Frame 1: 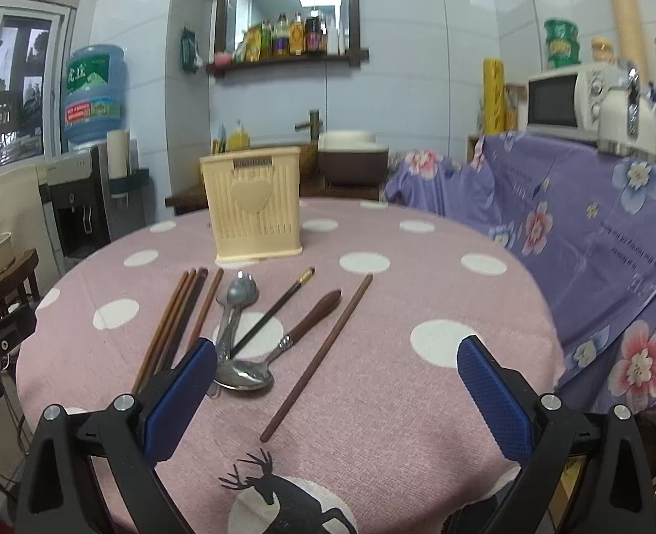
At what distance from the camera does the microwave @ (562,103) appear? about 62.1 centimeters
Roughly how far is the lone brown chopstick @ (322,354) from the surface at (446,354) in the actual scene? about 10.7 centimeters
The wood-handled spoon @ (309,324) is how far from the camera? about 28.1 centimeters
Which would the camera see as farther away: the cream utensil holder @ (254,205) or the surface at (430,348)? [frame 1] the cream utensil holder @ (254,205)
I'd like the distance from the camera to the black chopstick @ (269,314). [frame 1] about 30.1 centimeters
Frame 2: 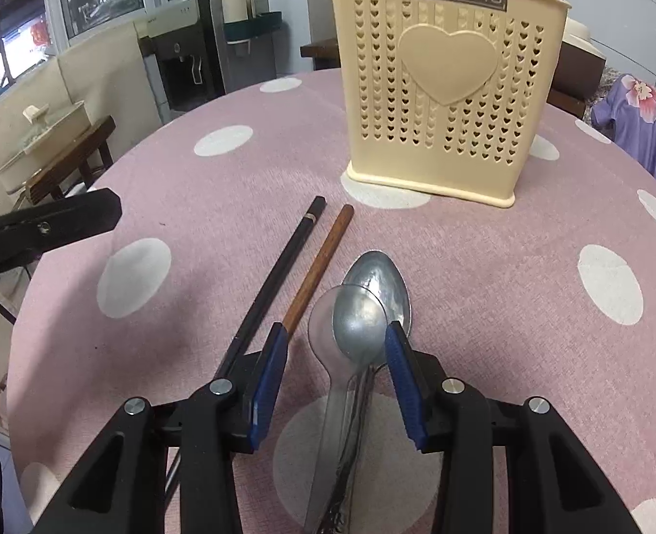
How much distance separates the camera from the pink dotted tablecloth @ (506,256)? about 16.2 centimeters
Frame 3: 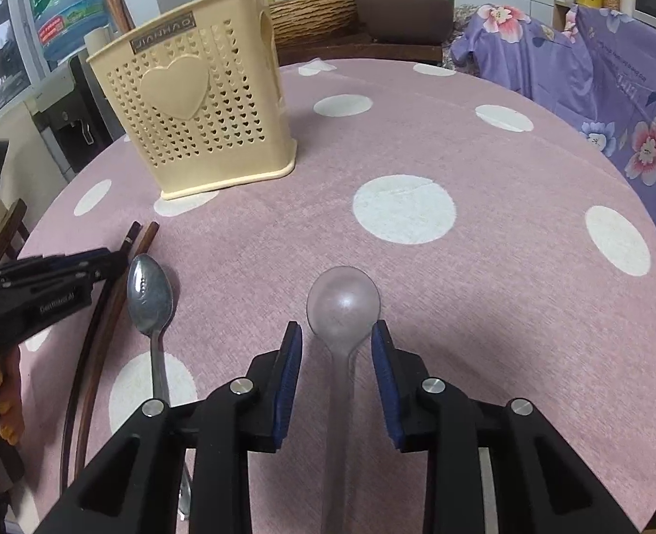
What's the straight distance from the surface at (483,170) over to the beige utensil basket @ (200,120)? about 22.2 centimeters
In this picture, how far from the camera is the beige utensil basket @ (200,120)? about 18.9 centimeters
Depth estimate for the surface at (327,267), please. about 17.1 centimeters
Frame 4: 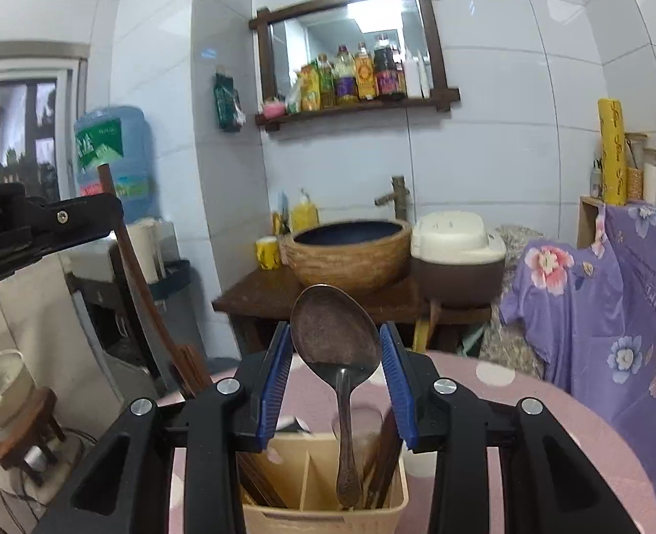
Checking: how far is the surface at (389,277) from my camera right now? about 80.0 centimeters
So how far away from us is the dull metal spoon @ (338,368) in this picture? about 11.3 centimeters
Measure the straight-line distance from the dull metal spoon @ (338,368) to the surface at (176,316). about 97.9 centimeters
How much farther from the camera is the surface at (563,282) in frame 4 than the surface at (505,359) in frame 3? 41.0 centimeters
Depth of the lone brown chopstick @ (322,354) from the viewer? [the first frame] about 24.6 centimeters
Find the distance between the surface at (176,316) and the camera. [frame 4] about 92.7 centimeters
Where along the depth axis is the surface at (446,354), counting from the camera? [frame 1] about 23.5 centimeters
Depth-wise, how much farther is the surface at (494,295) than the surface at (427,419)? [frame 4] about 56.1 centimeters
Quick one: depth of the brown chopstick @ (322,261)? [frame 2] about 16.7 centimeters
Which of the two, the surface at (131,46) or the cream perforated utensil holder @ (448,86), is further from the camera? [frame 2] the surface at (131,46)
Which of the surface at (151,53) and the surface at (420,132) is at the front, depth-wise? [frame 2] the surface at (420,132)
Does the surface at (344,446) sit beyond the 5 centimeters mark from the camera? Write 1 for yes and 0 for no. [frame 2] 1
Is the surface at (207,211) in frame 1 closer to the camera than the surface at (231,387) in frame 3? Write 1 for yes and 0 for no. 0
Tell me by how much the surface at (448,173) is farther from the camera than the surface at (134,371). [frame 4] about 15.8 centimeters
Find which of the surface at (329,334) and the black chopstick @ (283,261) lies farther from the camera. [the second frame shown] the black chopstick @ (283,261)
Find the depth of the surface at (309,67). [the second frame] about 81.7 centimeters
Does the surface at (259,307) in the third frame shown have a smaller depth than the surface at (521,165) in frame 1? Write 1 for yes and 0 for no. 1
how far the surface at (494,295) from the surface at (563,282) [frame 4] about 17.9 centimeters
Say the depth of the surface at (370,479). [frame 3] about 10.1 centimeters
